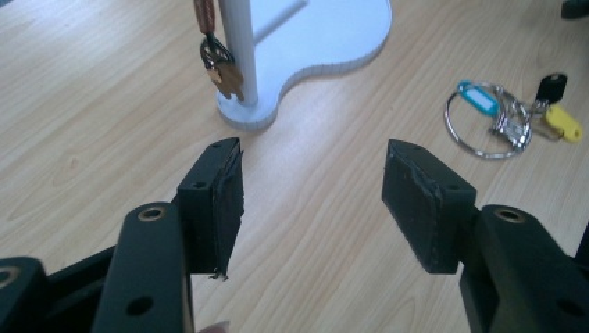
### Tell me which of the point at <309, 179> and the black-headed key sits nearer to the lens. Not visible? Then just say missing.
point at <309, 179>

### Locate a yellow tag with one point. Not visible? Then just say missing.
<563, 124>

